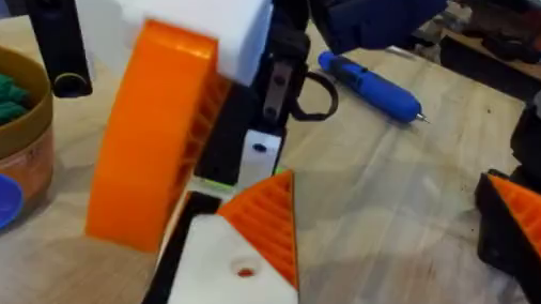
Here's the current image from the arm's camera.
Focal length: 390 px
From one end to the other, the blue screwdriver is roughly 21 cm.
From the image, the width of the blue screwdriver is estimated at 4 cm.
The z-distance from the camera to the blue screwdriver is 62 cm.
